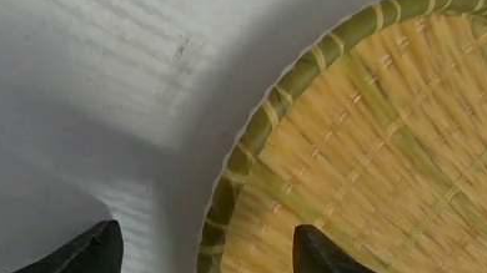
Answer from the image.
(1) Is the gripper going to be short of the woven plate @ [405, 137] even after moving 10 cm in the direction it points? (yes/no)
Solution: No.
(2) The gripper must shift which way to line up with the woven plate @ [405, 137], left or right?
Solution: From what I can see, right.
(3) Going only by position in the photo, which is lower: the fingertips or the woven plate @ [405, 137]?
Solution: The fingertips are lower in the photo.
